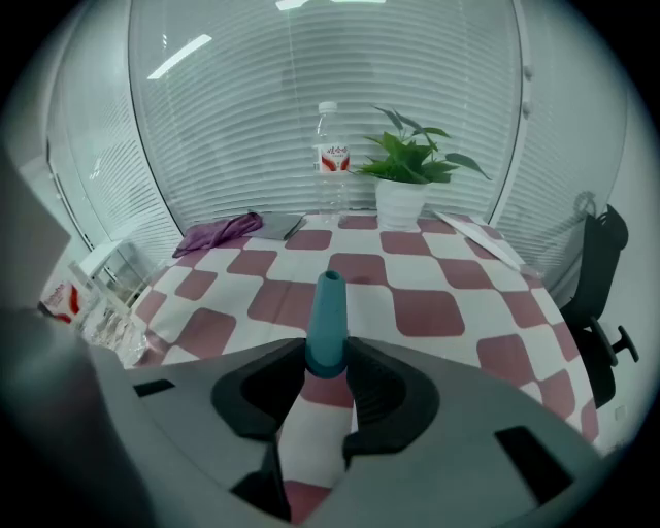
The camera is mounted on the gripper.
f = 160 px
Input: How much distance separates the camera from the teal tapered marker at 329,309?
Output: 11.7 cm
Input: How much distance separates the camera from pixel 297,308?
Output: 18.1 cm
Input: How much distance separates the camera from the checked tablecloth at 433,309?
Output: 16.1 cm
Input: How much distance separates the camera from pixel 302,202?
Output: 41.0 cm
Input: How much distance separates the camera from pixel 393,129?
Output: 26.5 cm
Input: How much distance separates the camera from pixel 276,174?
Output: 36.3 cm
